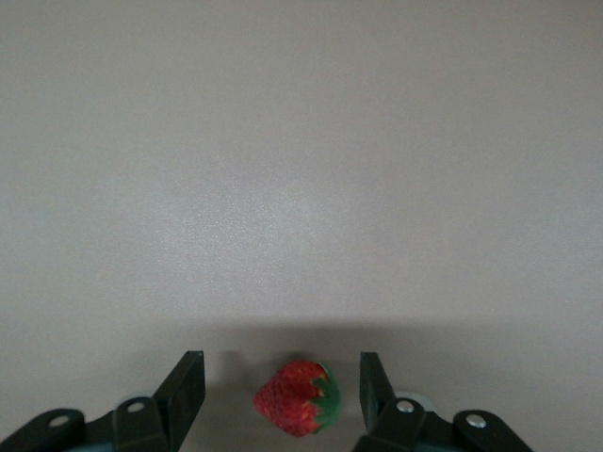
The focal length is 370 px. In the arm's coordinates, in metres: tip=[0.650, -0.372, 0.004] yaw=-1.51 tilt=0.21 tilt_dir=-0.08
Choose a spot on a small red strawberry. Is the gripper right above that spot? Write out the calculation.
Small red strawberry: at (300, 400)
Spot straight below the gripper: (281, 368)
Gap right in the picture ≈ 0.007 m
Gap up in the picture ≈ -0.010 m
Picture right, in the arm's axes = (cos(yaw), sin(yaw)) = (cos(-1.51), sin(-1.51)) = (0.061, -0.998)
Picture up, in the arm's axes = (-sin(yaw), cos(yaw)) = (0.998, 0.061)
Move = gap right * picture right + gap up * picture up = 0.007 * (0.061, -0.998) + (-0.010) * (0.998, 0.061) = (-0.010, -0.008) m
Goal = tip + move = (0.650, -0.372) + (-0.010, -0.008) = (0.640, -0.380) m
Distance to move = sqrt((-0.010)^2 + (-0.008)^2) = 0.013 m
Lined up (within 0.02 m)? 0.013 < 0.02, so yes
